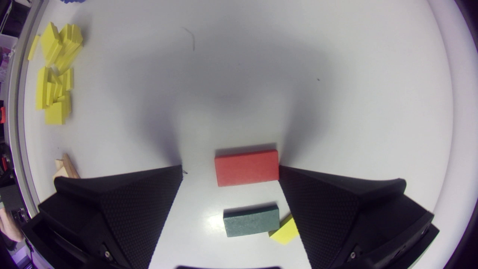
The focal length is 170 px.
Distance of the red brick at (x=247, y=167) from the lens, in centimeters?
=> approximately 10.5 cm
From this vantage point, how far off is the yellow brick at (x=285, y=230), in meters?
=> approximately 0.112 m
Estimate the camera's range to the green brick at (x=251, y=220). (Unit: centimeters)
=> approximately 11.0 cm
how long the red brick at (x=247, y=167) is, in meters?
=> approximately 0.040 m
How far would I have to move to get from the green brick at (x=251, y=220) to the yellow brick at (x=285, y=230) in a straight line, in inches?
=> approximately 1.2 in
